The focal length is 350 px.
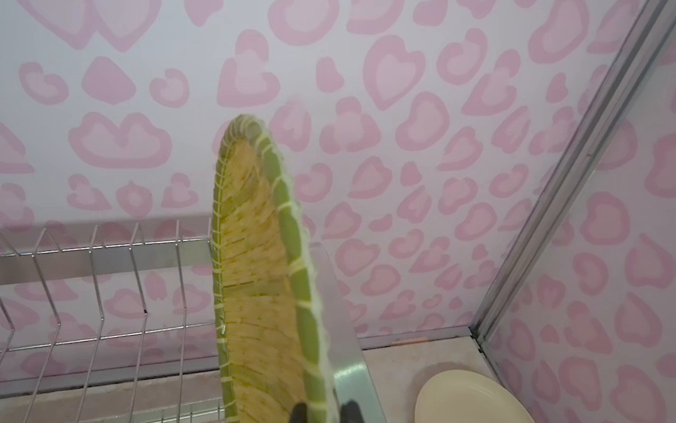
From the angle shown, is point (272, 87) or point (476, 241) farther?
point (476, 241)

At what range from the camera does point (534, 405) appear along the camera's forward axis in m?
0.636

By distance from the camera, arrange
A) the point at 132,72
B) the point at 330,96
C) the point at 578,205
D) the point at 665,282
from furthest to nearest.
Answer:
the point at 578,205
the point at 665,282
the point at 330,96
the point at 132,72

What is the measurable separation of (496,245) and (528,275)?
3.41 inches

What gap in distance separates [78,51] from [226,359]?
314 millimetres

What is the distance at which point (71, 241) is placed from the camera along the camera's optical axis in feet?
1.406

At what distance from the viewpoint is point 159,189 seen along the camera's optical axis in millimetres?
422

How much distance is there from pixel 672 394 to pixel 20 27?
0.795 m

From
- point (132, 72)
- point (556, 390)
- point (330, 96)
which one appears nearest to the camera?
point (132, 72)

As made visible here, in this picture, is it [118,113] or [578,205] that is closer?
[118,113]

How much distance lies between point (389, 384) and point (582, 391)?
0.292 meters

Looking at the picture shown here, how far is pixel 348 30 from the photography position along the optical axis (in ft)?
1.241

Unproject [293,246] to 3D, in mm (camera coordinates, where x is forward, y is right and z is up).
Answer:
(81, -10, -8)

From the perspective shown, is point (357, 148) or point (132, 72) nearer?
point (132, 72)

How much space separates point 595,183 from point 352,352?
51.2cm

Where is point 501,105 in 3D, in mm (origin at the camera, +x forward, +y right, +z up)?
(469, 209, 127)

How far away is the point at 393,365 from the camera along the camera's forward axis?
631 mm

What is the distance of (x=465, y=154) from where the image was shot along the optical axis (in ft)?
1.635

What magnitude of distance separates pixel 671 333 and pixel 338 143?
1.506ft

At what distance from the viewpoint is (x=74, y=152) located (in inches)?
14.76

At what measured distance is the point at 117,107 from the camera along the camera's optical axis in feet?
1.189

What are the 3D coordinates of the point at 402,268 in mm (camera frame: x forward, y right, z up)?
(602, 108, -91)

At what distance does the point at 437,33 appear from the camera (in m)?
0.401
